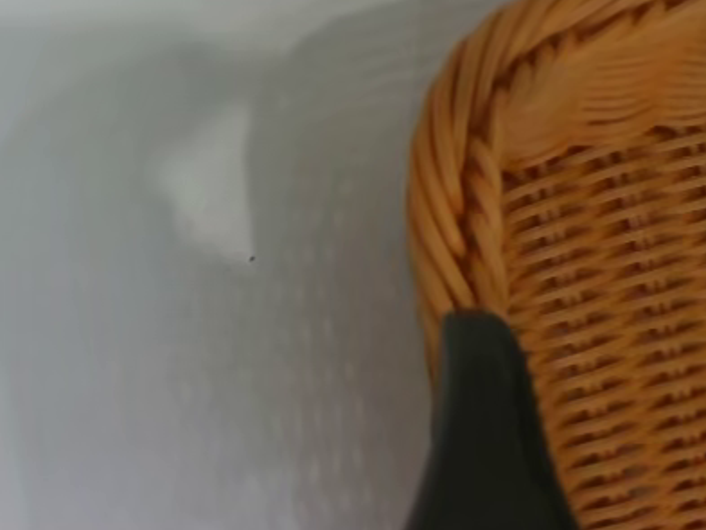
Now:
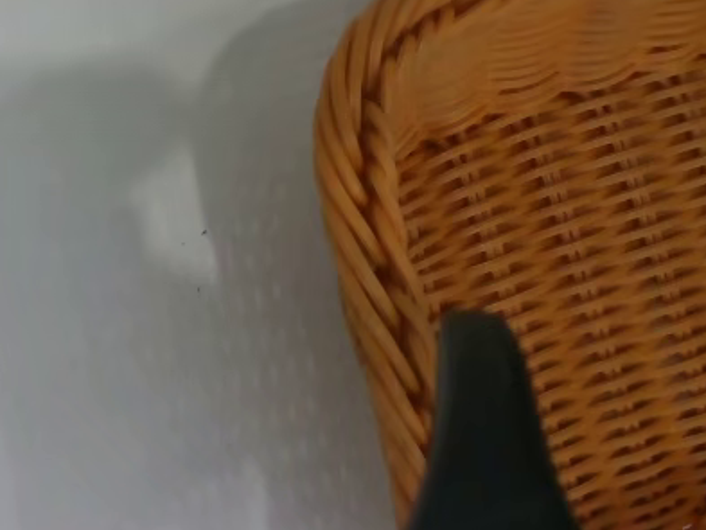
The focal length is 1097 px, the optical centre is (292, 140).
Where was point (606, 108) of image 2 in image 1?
[701, 146]
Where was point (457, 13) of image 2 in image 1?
[579, 38]
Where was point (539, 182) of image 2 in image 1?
[625, 225]
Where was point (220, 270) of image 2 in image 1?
[266, 301]
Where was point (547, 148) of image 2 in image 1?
[634, 187]
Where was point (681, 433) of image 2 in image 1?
on the gripper
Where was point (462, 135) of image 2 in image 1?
[543, 168]
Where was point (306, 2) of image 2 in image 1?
[377, 11]
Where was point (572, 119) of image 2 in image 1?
[663, 156]
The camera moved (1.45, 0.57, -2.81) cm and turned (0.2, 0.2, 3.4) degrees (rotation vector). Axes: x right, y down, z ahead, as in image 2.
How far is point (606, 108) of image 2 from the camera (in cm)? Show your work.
Same point in image 1: (701, 146)
Lens distortion: small
With the camera's turn undone = (701, 146) rotated by (-0.2, -0.2, -3.4) degrees = (696, 126)
Shift in x = 696 - 606 = 90 px
Pixels from centre = 696 - 292 = 404 px
Depth = (focal length × move right - pixels from centre × move ahead) / shift = (1097 × 1.45 - 404 × (-2.81)) / 90 = (1590.65 - (-1135.24)) / 90 = 2725.89 / 90 = 30.3 cm
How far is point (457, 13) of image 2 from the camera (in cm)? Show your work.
Same point in image 1: (579, 38)
Lens distortion: small
With the camera's turn undone = (579, 38) rotated by (-0.2, -0.2, -3.4) degrees = (568, 25)
Shift in x = 568 - 457 = 111 px
Pixels from centre = 568 - 292 = 276 px
Depth = (focal length × move right - pixels from centre × move ahead) / shift = (1097 × 1.45 - 276 × (-2.81)) / 111 = (1590.65 - (-775.56)) / 111 = 2366.21 / 111 = 21.3 cm
